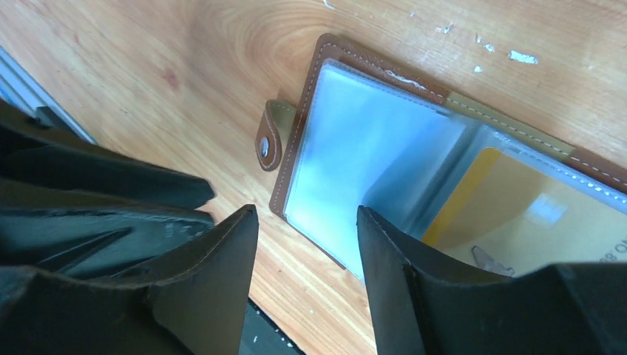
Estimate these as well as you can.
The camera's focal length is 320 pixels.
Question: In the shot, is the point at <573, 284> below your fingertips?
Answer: Yes.

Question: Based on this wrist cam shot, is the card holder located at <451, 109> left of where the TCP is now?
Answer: No.

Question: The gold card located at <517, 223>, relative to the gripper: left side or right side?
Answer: Right.

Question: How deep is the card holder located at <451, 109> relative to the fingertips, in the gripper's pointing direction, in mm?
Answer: 11 mm.

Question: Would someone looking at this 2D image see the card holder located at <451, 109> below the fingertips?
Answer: No.

